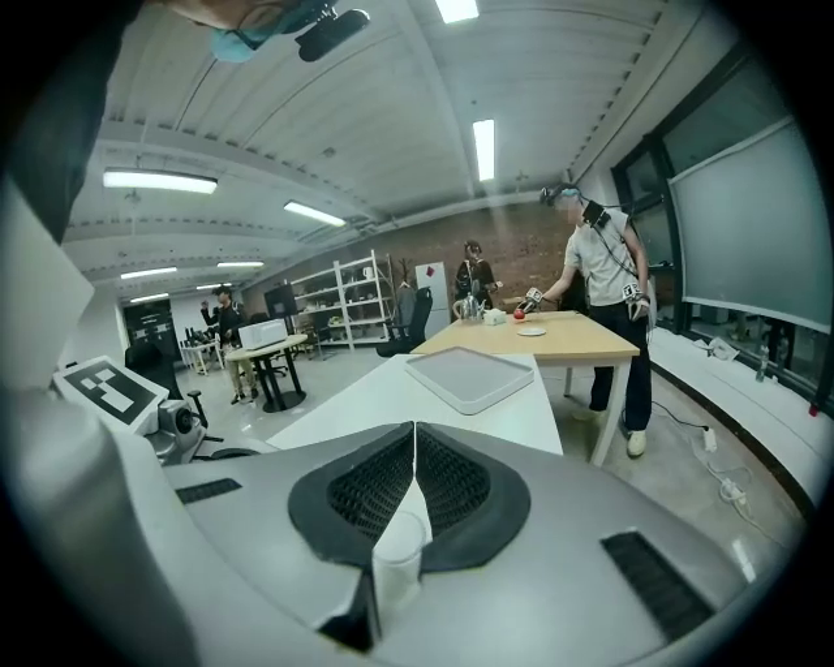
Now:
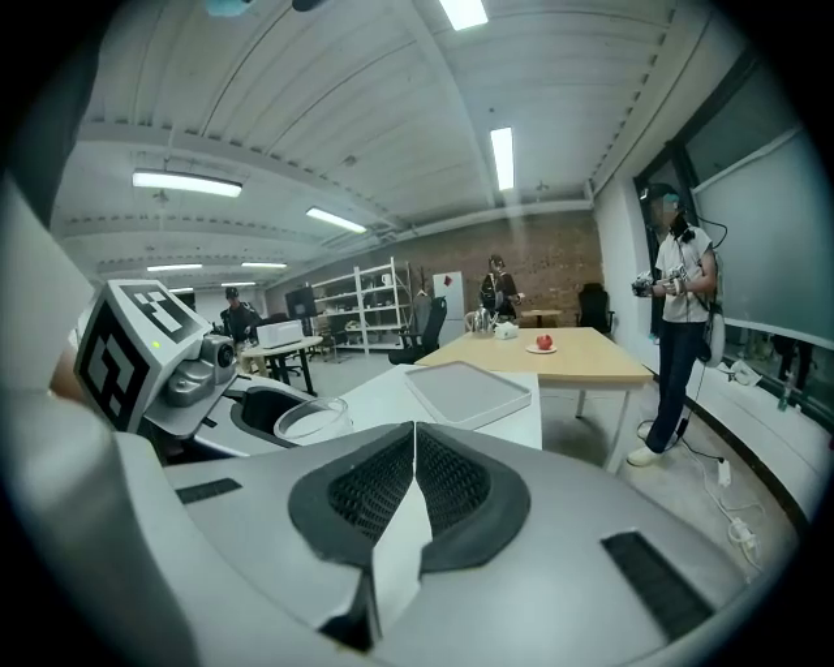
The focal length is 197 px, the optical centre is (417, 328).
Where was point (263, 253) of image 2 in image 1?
[239, 252]
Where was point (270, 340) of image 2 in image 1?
[254, 341]
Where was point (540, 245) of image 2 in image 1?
[519, 234]
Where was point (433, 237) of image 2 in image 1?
[413, 229]
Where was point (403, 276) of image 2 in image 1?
[384, 269]
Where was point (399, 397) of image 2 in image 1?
[404, 386]
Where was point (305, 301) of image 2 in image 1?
[285, 299]
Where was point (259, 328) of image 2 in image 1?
[242, 330]
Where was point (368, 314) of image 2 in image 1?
[350, 309]
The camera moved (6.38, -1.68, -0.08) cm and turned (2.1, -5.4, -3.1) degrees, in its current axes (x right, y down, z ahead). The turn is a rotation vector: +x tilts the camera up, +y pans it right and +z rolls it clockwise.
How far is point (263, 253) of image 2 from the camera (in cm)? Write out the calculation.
In image 1: (239, 252)
Lens distortion: too large to triangulate
Estimated depth ≈ 429.7 cm
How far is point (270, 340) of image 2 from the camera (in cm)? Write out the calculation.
In image 1: (254, 341)
Lens distortion: too large to triangulate
Estimated depth ≈ 187.6 cm
